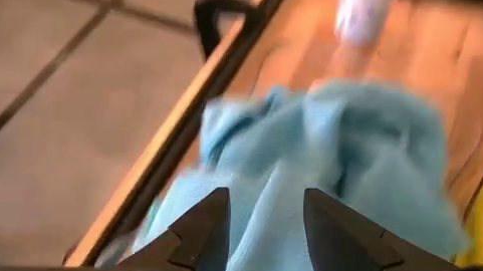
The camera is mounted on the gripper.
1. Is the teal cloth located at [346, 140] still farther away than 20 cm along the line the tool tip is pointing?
No
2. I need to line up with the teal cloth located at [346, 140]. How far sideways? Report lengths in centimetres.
Should be 5.6 cm right.
